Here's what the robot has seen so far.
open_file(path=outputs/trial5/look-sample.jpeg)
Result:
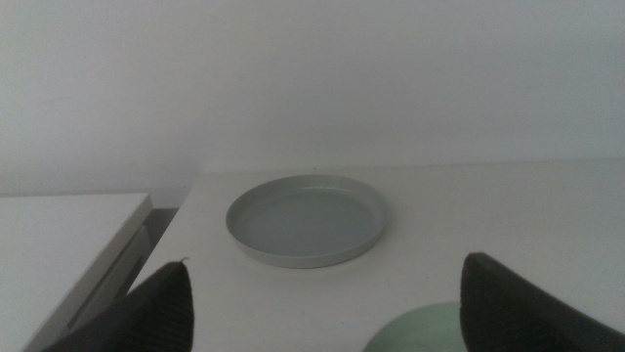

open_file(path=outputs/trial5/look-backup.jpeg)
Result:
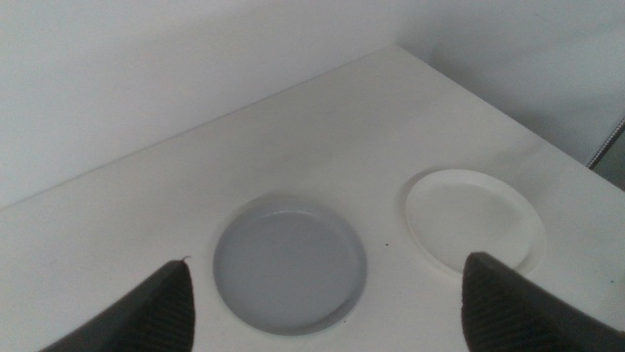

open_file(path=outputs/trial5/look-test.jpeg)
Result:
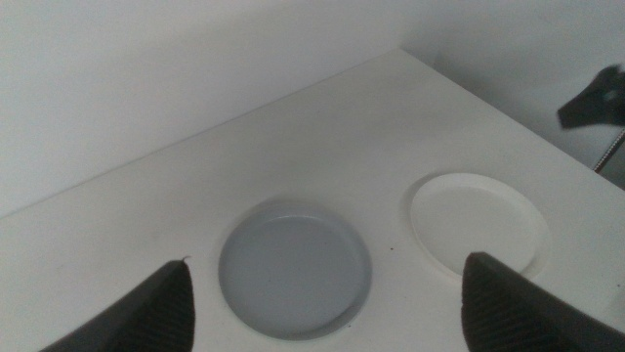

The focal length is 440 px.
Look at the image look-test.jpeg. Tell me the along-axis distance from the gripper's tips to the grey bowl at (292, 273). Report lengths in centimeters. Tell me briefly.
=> Estimated 36.6 cm.
